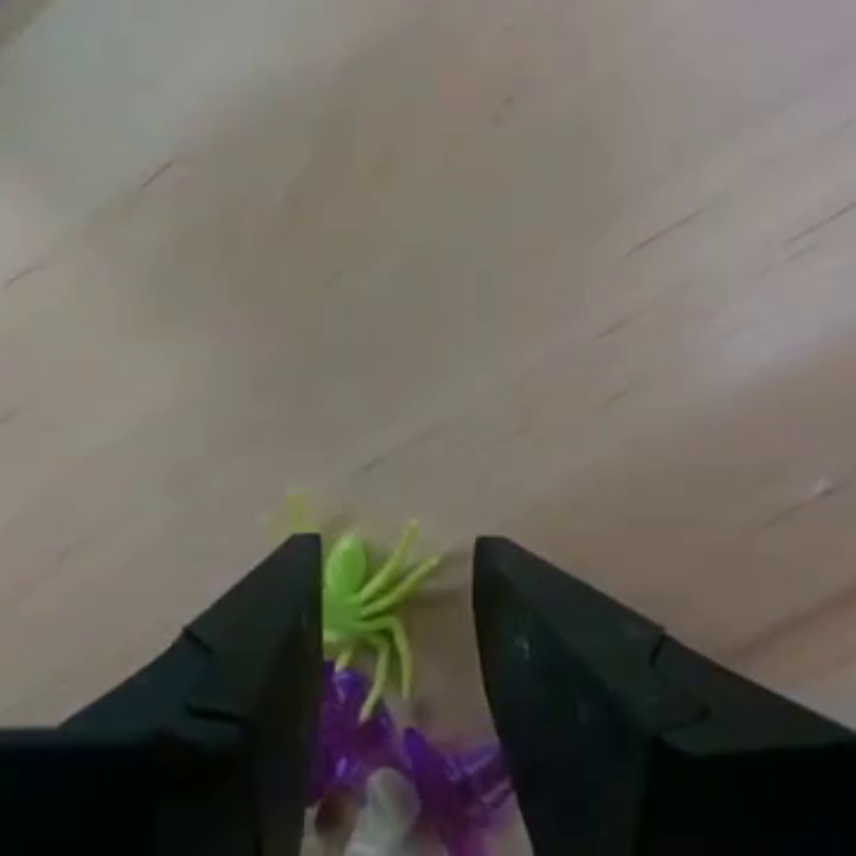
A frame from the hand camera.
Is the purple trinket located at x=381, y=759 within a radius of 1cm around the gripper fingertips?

No

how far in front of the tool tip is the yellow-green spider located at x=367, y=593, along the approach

7mm

